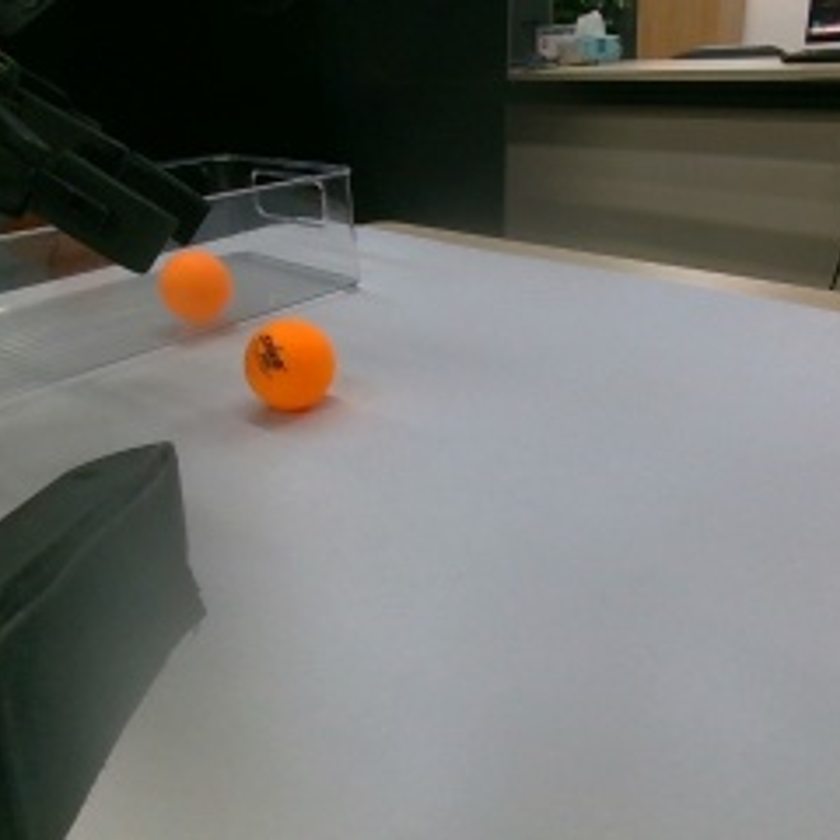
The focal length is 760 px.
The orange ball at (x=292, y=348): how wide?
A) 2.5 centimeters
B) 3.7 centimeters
B)
